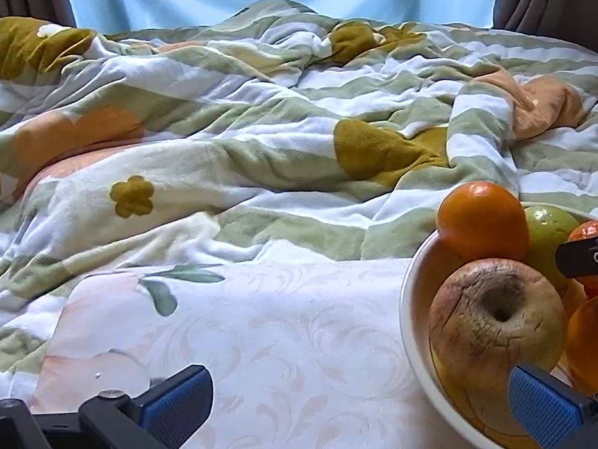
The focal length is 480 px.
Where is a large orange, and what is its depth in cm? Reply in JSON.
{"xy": [479, 219], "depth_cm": 25.3}
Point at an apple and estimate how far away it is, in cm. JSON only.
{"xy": [497, 315], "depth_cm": 22.2}
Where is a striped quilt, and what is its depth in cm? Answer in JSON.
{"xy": [287, 132], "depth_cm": 67.8}
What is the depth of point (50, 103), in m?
0.693
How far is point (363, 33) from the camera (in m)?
0.984
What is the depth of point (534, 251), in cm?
27.1
